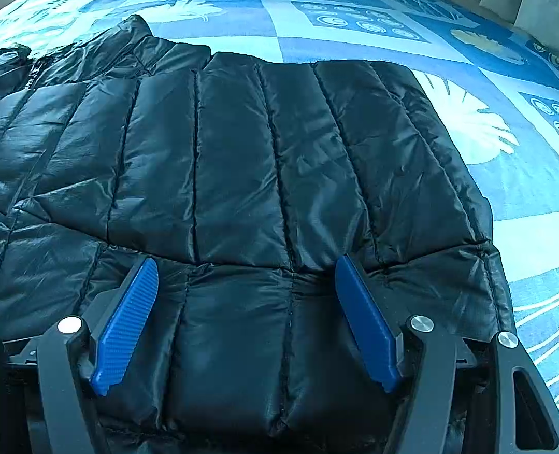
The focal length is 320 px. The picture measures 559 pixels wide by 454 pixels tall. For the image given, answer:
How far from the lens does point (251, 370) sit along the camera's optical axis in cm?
9.7

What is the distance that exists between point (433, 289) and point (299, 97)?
12.4cm

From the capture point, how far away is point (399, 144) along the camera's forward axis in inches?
5.86

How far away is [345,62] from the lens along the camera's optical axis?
0.621 ft

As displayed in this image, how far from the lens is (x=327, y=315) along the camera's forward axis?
111 millimetres

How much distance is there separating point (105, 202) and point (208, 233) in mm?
50

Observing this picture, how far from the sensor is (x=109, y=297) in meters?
0.08

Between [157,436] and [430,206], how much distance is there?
0.14 m

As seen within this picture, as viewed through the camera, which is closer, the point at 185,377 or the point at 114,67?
the point at 185,377

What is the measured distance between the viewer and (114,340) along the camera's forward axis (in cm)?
7.1

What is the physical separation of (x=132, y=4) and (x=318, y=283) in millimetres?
512

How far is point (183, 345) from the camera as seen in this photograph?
101 millimetres

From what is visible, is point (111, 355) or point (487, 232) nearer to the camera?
point (111, 355)

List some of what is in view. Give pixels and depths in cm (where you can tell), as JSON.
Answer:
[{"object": "black quilted puffer jacket", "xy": [195, 168], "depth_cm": 14.0}, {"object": "blue patterned cover", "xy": [531, 168]}]

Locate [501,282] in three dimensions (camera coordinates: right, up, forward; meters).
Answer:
(0.096, -0.027, 0.112)

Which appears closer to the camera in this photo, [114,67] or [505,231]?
[505,231]

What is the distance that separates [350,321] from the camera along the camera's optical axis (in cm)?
9.8

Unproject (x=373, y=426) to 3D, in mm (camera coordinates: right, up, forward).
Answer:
(33, -68, 90)
